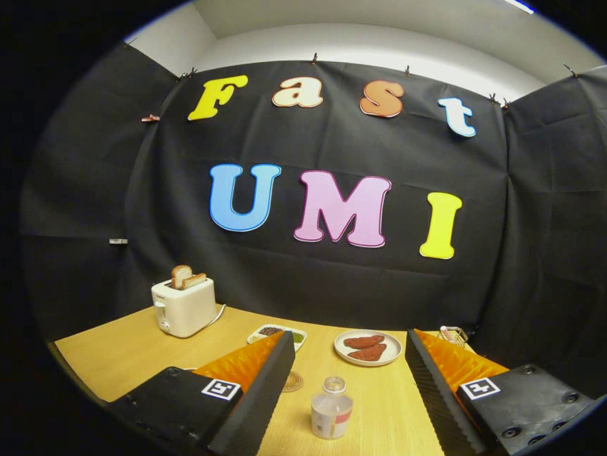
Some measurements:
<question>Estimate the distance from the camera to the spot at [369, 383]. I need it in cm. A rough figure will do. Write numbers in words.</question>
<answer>Thirty-nine centimetres</answer>
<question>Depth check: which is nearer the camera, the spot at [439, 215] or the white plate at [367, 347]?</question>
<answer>The white plate at [367, 347]</answer>
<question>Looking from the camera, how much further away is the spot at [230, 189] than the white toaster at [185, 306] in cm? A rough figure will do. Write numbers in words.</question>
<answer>Thirty-seven centimetres</answer>
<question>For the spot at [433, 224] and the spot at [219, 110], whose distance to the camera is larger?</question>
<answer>The spot at [219, 110]</answer>
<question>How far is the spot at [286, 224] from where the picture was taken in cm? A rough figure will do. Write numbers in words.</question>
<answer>Eighty-eight centimetres</answer>
